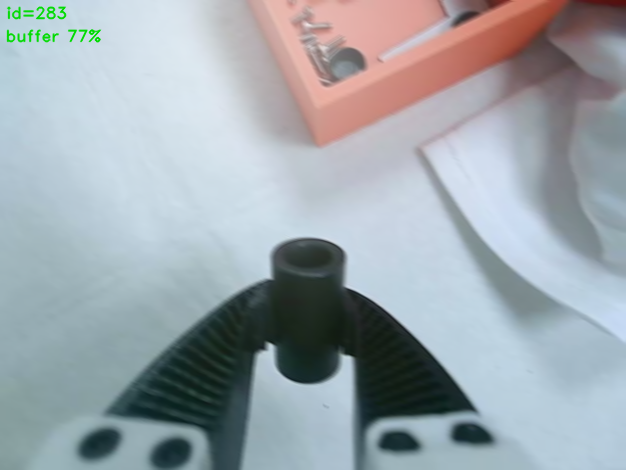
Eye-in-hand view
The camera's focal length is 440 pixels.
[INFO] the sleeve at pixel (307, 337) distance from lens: 12.4 centimeters.
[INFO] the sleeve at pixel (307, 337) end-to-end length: 4.3 centimeters.
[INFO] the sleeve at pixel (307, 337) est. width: 2.1 centimeters.
